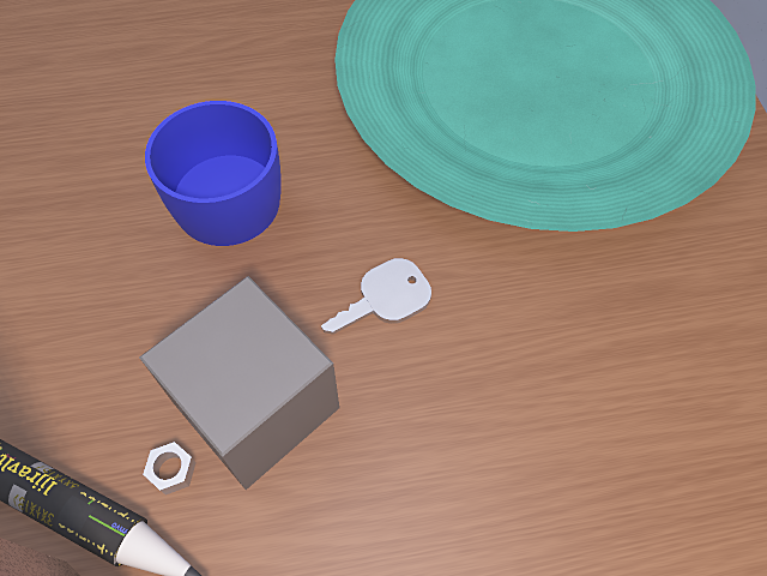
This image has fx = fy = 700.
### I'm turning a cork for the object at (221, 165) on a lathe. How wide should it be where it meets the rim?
5.2 cm

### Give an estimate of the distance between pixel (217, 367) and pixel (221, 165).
13.2 cm

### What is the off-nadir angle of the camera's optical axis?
29°

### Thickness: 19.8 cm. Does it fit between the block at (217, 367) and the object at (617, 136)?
no

